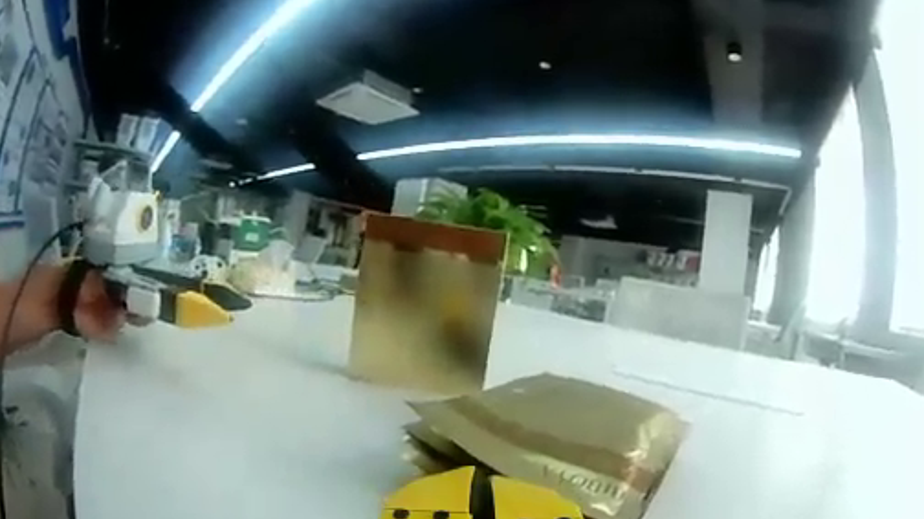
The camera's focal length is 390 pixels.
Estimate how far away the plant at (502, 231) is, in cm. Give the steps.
Actual span ≈ 33.8 cm
Edge pixels: (440, 193), (553, 262)
Span in the image = √((553 - 440)² + (262 - 193)²) = 132 px
Depth = focal length × actual span / span in the image = 390 × 33.8 / 132 = 99.9 cm
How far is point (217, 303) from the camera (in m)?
0.267
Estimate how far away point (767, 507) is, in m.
0.170
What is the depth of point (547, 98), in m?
3.627
